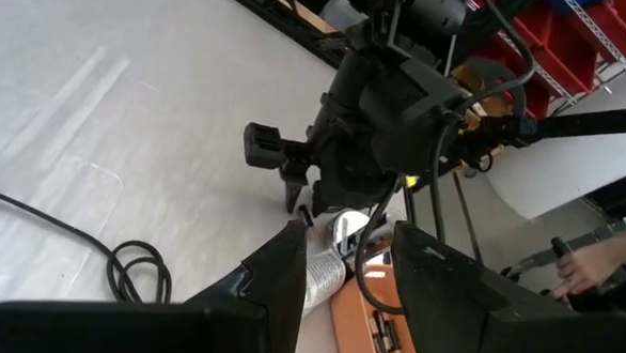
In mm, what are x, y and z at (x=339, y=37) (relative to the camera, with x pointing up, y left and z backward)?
(265, -50, -664)

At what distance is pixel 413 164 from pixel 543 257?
243.4cm

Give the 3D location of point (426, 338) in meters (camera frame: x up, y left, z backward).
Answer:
(-0.036, -0.025, -0.077)

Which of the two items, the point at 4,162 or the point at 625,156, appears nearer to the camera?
the point at 4,162

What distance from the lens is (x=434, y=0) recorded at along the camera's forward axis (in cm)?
27.6

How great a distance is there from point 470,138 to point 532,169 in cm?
238.4

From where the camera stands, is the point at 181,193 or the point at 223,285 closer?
the point at 223,285

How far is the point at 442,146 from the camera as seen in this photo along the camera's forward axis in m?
0.258

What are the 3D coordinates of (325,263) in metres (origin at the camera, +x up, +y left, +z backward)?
(-0.090, -0.013, -0.359)

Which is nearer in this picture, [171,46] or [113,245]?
[113,245]

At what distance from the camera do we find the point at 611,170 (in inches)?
100.43

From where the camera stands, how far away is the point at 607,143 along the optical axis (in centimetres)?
246.9

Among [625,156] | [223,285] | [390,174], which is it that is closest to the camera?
[223,285]

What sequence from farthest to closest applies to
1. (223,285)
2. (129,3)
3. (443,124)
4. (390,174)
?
(129,3)
(390,174)
(443,124)
(223,285)

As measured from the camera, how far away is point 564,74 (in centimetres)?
211.8

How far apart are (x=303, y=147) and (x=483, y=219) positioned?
2.549 metres

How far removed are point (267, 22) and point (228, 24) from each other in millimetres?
104

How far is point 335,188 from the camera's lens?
1.052 ft

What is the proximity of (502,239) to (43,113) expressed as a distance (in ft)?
9.282

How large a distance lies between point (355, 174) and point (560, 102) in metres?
2.505

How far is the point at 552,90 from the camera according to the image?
2.206m

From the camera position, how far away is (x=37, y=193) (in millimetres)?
260

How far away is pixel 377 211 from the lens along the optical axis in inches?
12.54
